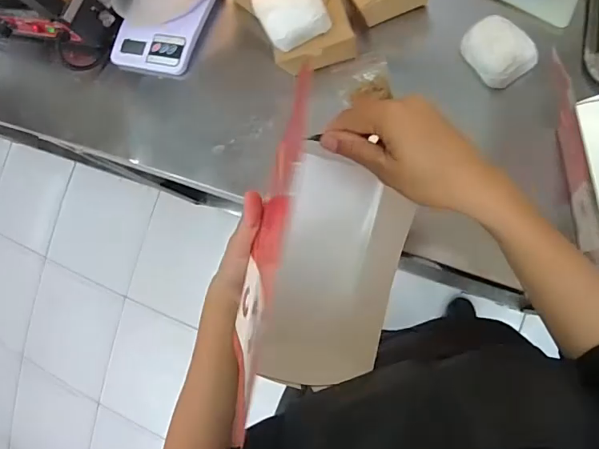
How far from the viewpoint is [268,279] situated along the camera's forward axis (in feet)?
1.358

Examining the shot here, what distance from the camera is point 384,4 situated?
1.876ft

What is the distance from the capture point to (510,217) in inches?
12.22

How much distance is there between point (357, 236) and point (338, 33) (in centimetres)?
27.3

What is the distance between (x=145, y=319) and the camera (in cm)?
156.7

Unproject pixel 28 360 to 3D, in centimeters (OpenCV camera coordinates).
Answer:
(-109.4, 52.1, 170.0)

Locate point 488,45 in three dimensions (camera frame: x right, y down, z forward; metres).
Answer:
(0.222, -0.218, 0.533)

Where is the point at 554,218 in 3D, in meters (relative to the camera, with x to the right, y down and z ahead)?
(0.338, -0.011, 0.596)

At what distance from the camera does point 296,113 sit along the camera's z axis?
0.637m

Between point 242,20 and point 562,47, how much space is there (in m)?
0.455

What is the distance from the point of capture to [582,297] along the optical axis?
1.029ft

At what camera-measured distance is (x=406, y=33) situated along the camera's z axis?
0.638 m

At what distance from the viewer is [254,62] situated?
67.3 centimetres

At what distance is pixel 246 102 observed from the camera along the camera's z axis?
661mm

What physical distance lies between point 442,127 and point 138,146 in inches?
19.46
